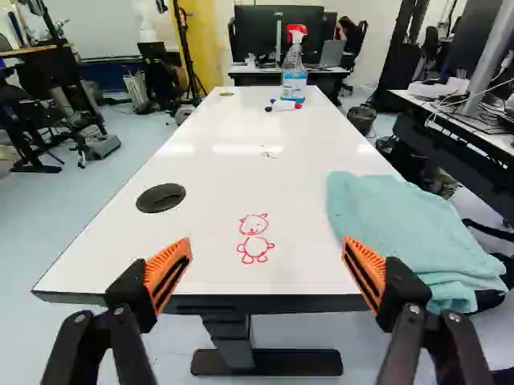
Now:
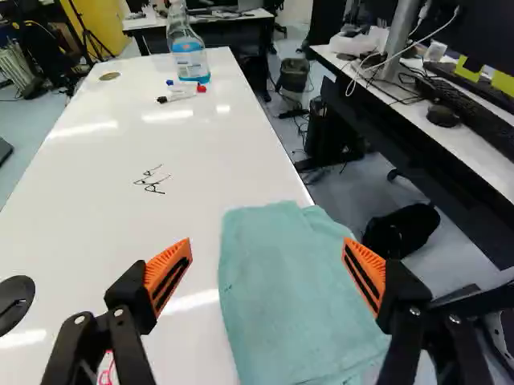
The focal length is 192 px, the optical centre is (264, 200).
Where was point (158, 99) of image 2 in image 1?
[265, 109]
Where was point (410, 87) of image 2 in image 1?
[493, 123]
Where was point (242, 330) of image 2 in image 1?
[357, 238]
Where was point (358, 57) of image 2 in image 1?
[437, 98]
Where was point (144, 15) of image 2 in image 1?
[246, 64]
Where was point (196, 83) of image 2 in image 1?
[293, 102]
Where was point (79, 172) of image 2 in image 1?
[213, 138]
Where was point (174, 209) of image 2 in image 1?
[287, 166]
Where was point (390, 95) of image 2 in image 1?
[472, 126]
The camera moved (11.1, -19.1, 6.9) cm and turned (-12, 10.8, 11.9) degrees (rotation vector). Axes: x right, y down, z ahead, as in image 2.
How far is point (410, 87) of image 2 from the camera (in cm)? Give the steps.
Same point in image 1: (493, 123)
Lens distortion: too large to triangulate
Estimated depth ≈ 63.9 cm
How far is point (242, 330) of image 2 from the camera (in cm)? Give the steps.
Same point in image 1: (357, 238)
Lens distortion: small
Corrected for the turn = (357, 238) rotated by (12, -10.8, -11.9) degrees = (316, 182)
Shift in y = 182 - 330 = -148 px
Pixels from centre = 182 - 200 = -18 px
Depth = (focal length · move down - pixels from centre · move ahead) / shift = (192 · (-19.1) - (-18) · 6.9) / (-148) = (-3667.2 - (-124.2)) / (-148) = -3543 / (-148) = 23.9 cm
